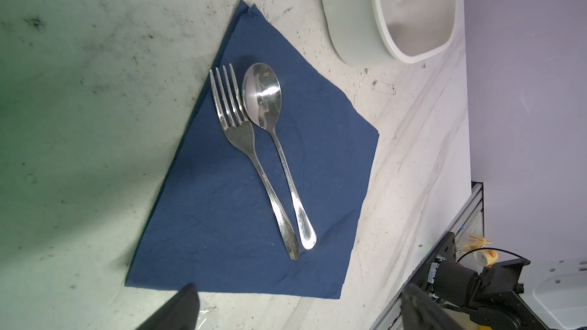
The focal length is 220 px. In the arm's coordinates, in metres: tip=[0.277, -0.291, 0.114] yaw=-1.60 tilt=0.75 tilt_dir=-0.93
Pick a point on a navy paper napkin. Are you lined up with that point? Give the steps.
Navy paper napkin: at (210, 243)
Going straight down, the gripper lands at: (229, 240)
Error right in the picture ≈ -0.013 m
Error up in the picture ≈ 0.001 m
Picture right, in the arm's axes = (cos(yaw), sin(yaw)) = (cos(-1.60), sin(-1.60)) = (-0.029, -1.000)
Picture up, in the arm's axes = (-sin(yaw), cos(yaw)) = (1.000, -0.029)
Move = error right × picture right + error up × picture up = -0.013 × (-0.029, -1.000) + 0.001 × (1.000, -0.029) = (0.001, 0.013) m
New position = tip + move = (0.277, -0.291) + (0.001, 0.013) = (0.278, -0.278) m
Length of the move = √(0.001² + 0.013²) = 0.013 m
Lined up (within 0.02 m)? 0.013 < 0.02, so yes
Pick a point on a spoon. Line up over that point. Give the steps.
Spoon: at (260, 85)
Going straight down, the gripper lands at: (229, 240)
Error right in the picture ≈ 0.021 m
Error up in the picture ≈ 0.113 m
Picture right, in the arm's axes = (cos(yaw), sin(yaw)) = (cos(-1.60), sin(-1.60)) = (-0.029, -1.000)
Picture up, in the arm's axes = (-sin(yaw), cos(yaw)) = (1.000, -0.029)
Move = error right × picture right + error up × picture up = 0.021 × (-0.029, -1.000) + 0.113 × (1.000, -0.029) = (0.112, -0.024) m
New position = tip + move = (0.277, -0.291) + (0.112, -0.024) = (0.389, -0.315) m
Length of the move = √(0.112² + (-0.024)²) = 0.115 m
Lined up before the move (within 0.02 m)? 0.115 ≥ 0.02, so no
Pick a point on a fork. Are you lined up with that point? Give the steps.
Fork: at (236, 125)
Going straight down, the gripper lands at: (229, 240)
Error right in the picture ≈ 0.006 m
Error up in the picture ≈ 0.084 m
Picture right, in the arm's axes = (cos(yaw), sin(yaw)) = (cos(-1.60), sin(-1.60)) = (-0.029, -1.000)
Picture up, in the arm's axes = (-sin(yaw), cos(yaw)) = (1.000, -0.029)
Move = error right × picture right + error up × picture up = 0.006 × (-0.029, -1.000) + 0.084 × (1.000, -0.029) = (0.084, -0.008) m
New position = tip + move = (0.277, -0.291) + (0.084, -0.008) = (0.361, -0.299) m
Length of the move = √(0.084² + (-0.008)²) = 0.084 m
Lined up (within 0.02 m)? 0.084 ≥ 0.02, so no
